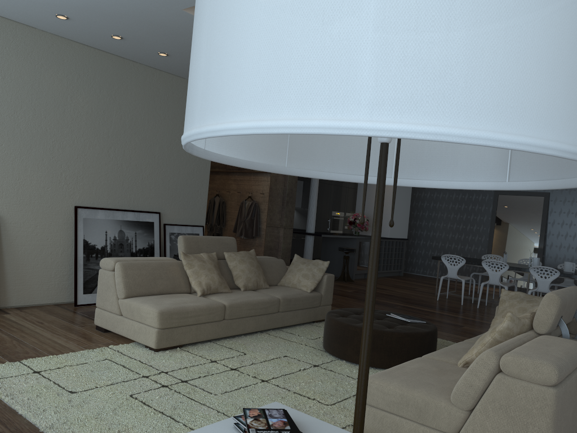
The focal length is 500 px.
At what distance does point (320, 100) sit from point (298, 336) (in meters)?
4.81

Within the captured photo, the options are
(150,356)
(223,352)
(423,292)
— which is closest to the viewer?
(150,356)

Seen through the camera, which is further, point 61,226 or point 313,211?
point 313,211

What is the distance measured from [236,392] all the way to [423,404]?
135cm

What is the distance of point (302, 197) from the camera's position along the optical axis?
44.0 ft

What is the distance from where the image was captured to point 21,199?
5340 millimetres

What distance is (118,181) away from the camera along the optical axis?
6.20m

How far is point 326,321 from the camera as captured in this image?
469cm

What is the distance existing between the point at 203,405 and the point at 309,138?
2449mm

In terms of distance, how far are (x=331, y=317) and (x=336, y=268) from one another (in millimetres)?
6373

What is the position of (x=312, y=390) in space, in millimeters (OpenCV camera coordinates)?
(172, 1252, 3599)

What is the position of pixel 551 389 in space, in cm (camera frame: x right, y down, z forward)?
(120, 79, 228)

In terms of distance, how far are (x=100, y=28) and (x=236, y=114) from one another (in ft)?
17.1

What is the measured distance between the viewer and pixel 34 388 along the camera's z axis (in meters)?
3.15

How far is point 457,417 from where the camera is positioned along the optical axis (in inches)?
99.3

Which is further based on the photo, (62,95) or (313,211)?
(313,211)

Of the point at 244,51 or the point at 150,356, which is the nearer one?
the point at 244,51

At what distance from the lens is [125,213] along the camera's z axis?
20.6ft

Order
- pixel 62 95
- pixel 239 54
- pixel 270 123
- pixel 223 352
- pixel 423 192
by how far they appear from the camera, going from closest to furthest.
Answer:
pixel 270 123 < pixel 239 54 < pixel 223 352 < pixel 62 95 < pixel 423 192

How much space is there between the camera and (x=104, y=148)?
6.03 m

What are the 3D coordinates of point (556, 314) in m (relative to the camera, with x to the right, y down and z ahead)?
(1.59, 0.58, 2.97)

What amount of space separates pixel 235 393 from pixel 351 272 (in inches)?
296

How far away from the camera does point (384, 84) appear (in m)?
0.54
